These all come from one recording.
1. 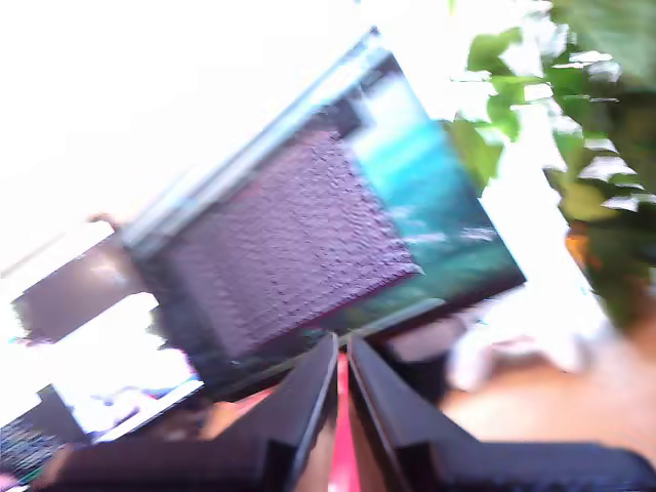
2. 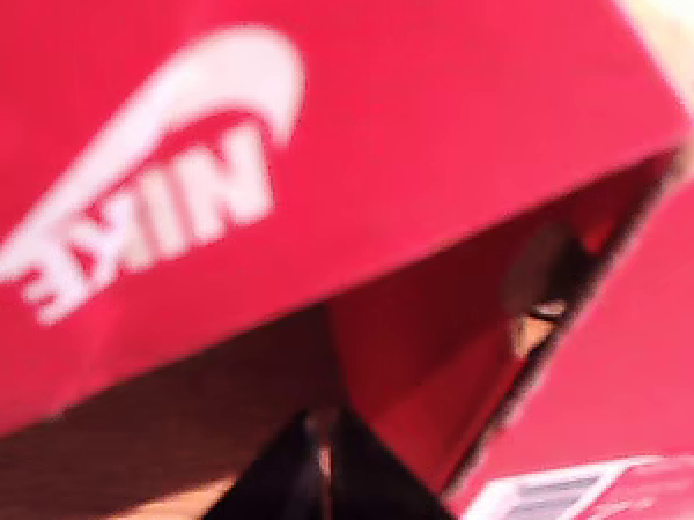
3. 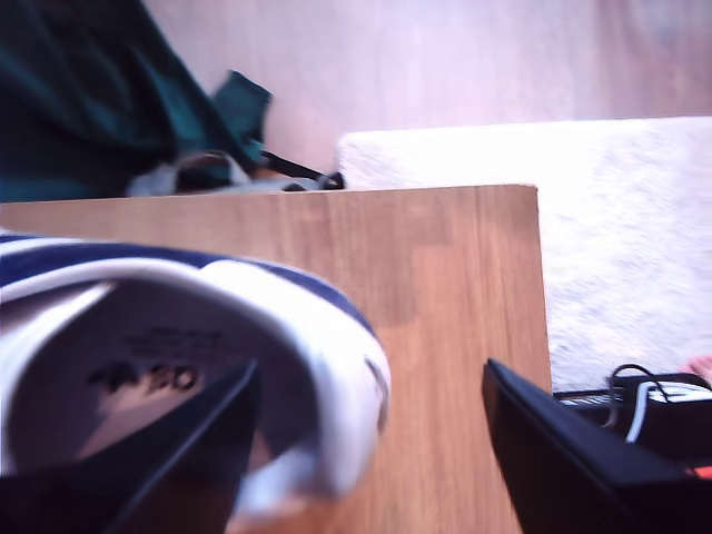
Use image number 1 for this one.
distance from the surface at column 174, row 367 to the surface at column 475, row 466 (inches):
35
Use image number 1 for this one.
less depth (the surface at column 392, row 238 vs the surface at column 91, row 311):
surface at column 392, row 238
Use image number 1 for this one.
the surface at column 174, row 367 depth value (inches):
34
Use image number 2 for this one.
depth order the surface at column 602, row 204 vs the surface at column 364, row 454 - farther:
surface at column 364, row 454
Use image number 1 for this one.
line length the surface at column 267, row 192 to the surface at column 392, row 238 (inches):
7
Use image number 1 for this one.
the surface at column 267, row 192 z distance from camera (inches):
23
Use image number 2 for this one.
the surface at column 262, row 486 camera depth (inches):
4
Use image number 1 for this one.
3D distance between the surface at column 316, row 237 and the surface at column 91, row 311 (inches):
20
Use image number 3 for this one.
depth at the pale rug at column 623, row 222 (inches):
22
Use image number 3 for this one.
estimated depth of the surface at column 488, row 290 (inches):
9
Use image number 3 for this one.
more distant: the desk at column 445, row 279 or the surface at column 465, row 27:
surface at column 465, row 27
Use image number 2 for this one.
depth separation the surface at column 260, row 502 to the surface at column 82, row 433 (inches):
3
